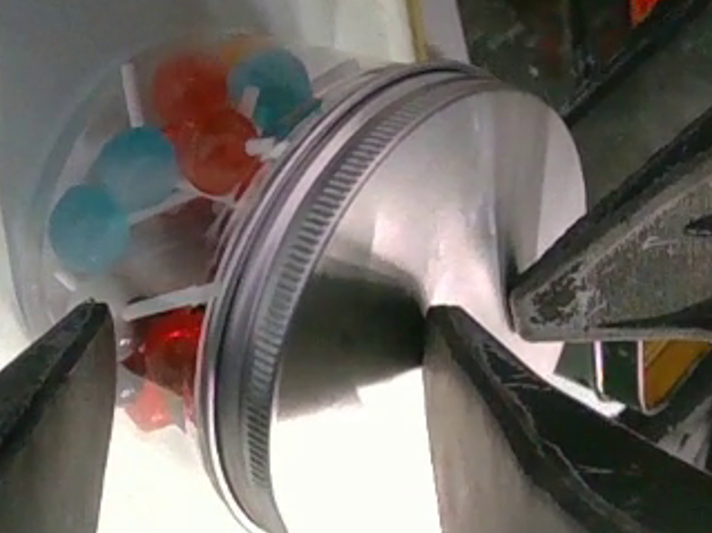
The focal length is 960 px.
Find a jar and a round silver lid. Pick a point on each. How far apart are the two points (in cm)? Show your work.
Jar: at (295, 195), depth: about 13.1 cm
Round silver lid: at (420, 195), depth: about 13.8 cm
Gap across the image: about 1.8 cm
Depth gap = 13.8 - 13.1 = 0.7 cm
Total distance = sqrt(gap across the image^2 + depth gap^2) = sqrt(1.8^2 + 0.7^2) = 1.9 cm
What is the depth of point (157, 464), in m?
0.209
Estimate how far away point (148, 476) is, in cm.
20.8
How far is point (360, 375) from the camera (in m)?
0.138
